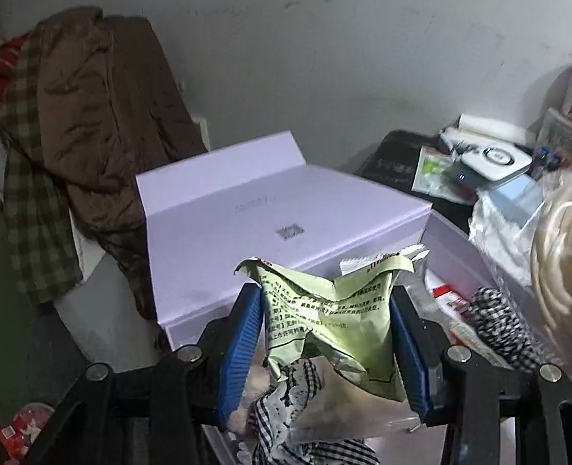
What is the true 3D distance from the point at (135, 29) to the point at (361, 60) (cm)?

46 centimetres

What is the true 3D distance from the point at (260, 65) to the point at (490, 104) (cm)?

42 centimetres

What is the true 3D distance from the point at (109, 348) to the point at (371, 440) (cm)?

51 centimetres

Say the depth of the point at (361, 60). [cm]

45 centimetres

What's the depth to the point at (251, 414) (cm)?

14 centimetres

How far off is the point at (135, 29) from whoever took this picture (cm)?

51 centimetres

